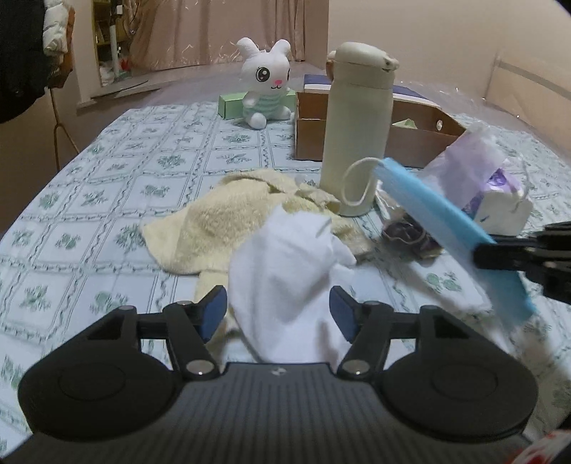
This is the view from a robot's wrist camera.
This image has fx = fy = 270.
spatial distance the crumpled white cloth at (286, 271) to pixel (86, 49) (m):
1.87
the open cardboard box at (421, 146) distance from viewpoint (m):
0.36
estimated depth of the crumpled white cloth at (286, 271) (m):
0.16
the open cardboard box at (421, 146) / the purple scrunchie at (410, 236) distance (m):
0.21
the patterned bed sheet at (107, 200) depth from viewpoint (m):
0.31
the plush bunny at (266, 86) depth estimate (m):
0.46
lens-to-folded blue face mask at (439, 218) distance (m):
0.17
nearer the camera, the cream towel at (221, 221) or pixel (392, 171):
pixel (392, 171)
